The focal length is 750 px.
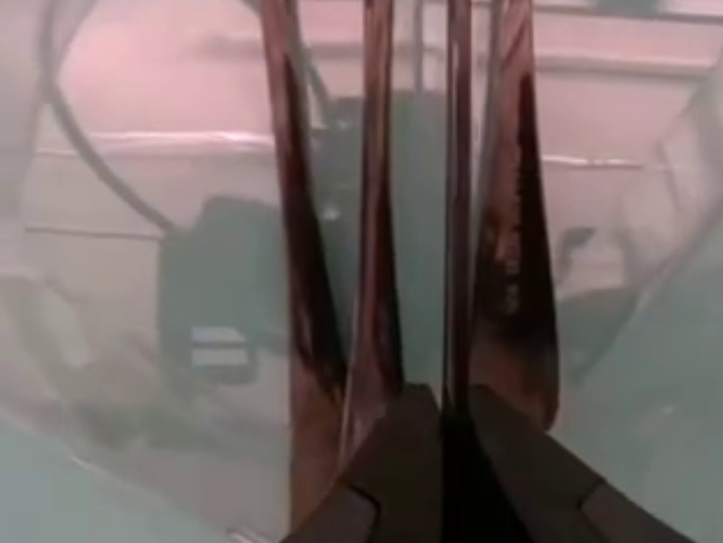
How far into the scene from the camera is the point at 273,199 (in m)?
0.15

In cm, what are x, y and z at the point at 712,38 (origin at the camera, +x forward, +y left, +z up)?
(13.6, -6.4, 4.2)

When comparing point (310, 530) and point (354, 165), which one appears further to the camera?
point (354, 165)

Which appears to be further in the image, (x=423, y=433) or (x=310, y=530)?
(x=423, y=433)

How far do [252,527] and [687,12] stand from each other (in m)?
0.13

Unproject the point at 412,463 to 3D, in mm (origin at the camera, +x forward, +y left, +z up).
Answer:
(75, -5, -20)

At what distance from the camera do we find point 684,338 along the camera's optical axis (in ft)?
0.46

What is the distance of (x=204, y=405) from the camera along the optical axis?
0.15 m

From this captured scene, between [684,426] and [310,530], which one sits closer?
[310,530]

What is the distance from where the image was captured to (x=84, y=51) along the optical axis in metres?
0.15

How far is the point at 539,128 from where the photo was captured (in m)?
0.14

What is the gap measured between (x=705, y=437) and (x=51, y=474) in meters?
0.13

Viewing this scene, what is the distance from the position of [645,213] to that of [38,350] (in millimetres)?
123

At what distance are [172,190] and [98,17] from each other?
1.38 inches

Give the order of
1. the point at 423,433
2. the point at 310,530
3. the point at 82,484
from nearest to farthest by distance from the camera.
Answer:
the point at 310,530, the point at 423,433, the point at 82,484

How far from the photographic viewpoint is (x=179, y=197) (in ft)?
0.48

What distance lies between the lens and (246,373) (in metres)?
0.15

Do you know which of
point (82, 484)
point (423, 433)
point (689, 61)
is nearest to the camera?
point (423, 433)

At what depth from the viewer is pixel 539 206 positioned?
14.0 centimetres

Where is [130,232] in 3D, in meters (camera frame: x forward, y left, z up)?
(0.149, 0.045, 0.008)

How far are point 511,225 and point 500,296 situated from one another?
0.01 meters

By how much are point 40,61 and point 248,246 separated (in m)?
0.05

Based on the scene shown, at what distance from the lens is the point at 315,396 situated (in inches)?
5.86
